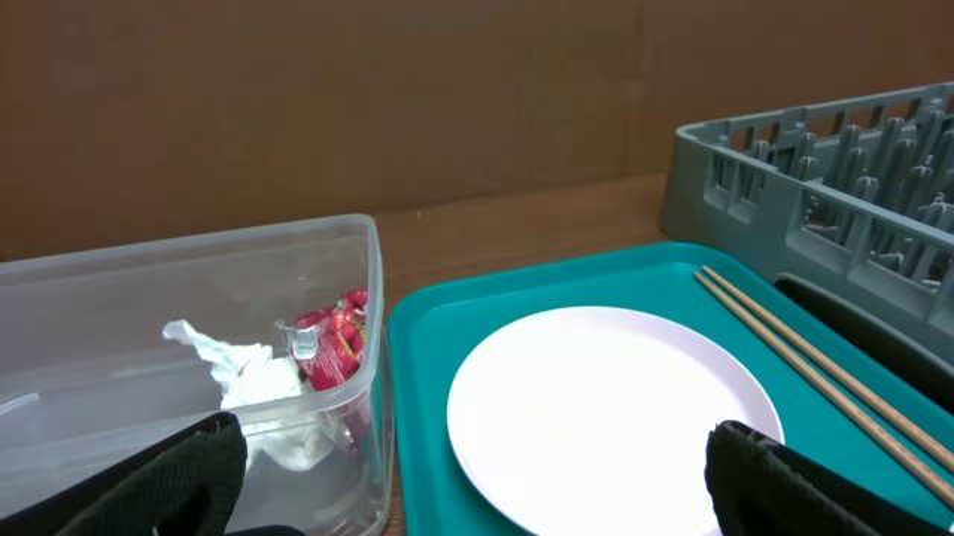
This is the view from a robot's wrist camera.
> how much distance between gripper fingers and the plate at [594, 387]
Report lengths in cm. No need to be exact. Digits only.
23
> How far forward along the tool axis does the grey dish rack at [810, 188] sit relative to the gripper's fingertips (cm)? No need to be exact. Digits only.
26
> What's the horizontal offset of the grey dish rack from the tool tip in this view (cm)? No need to be exact. Digits only. Positive means right.
23
